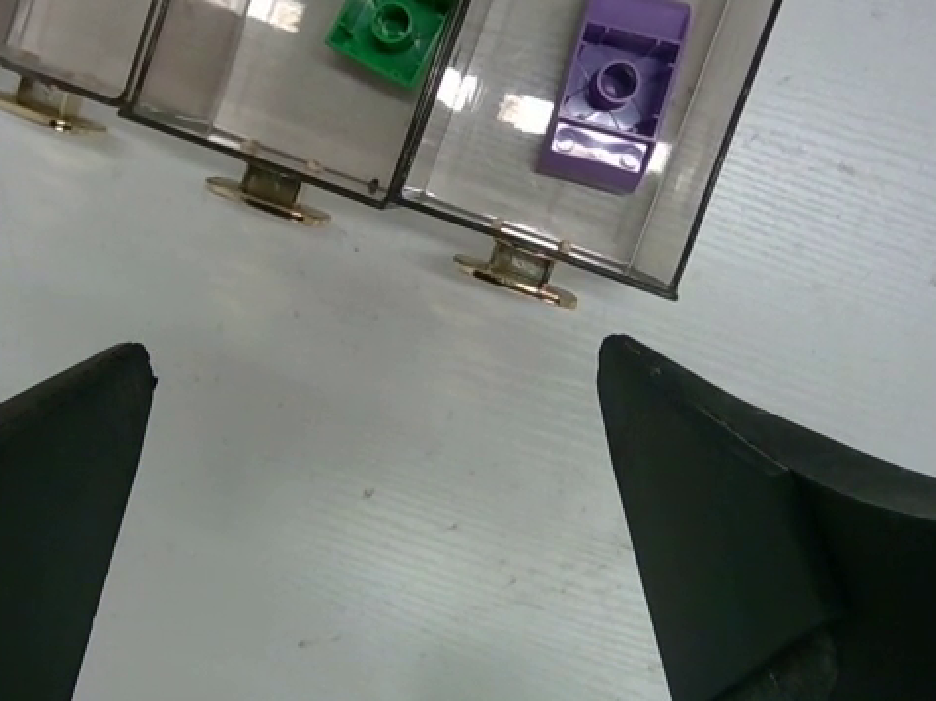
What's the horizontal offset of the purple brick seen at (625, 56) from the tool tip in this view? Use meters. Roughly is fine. 0.08 m to the right to line up with the purple brick seen at (625, 56).
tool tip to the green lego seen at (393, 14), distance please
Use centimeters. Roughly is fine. approx 14 cm
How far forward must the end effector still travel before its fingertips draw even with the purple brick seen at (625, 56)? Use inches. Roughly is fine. 5 in from the fingertips.
